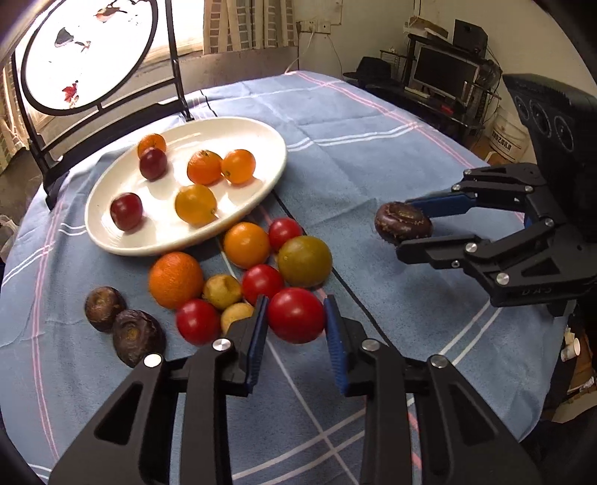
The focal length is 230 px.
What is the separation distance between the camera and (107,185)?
22.3cm

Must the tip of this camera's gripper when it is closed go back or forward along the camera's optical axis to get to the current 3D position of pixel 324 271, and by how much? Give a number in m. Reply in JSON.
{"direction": "forward", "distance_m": 0.027}

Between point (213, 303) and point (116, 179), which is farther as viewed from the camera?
point (116, 179)

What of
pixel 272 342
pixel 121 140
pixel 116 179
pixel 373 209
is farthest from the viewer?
pixel 121 140

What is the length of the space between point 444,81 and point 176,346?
1.617m

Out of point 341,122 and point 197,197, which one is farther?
point 341,122

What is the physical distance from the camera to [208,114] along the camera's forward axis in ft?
1.338

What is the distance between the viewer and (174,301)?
0.456 feet

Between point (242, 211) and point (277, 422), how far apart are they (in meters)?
0.154

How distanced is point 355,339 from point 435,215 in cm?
12.4

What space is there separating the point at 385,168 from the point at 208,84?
105.5 centimetres

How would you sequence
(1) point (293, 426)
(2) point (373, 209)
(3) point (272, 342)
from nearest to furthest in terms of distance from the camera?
(1) point (293, 426) < (3) point (272, 342) < (2) point (373, 209)

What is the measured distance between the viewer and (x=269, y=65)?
2.960 feet

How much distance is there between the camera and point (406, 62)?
1006 millimetres

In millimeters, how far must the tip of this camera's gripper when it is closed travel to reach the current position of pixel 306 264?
31

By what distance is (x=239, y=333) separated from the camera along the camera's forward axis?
88 millimetres

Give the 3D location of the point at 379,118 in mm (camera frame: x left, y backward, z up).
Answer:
(-165, -378, 248)

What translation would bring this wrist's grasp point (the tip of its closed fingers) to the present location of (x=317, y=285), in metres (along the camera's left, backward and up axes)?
(-0.017, -0.043, 0.004)

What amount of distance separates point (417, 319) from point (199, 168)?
0.247 m

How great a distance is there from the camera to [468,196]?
5.07 inches

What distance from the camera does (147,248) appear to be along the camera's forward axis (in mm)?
150

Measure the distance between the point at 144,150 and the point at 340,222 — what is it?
0.899 ft

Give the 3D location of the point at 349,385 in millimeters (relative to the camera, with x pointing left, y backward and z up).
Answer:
(-18, -64, -46)

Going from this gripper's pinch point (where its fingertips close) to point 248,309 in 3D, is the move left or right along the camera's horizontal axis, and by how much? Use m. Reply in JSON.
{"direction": "left", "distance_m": 0.030}

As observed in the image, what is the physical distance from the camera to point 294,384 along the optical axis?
0.125 m

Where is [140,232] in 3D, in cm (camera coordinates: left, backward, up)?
(15.7, -19.6, 1.3)

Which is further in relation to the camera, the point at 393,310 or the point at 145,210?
the point at 145,210
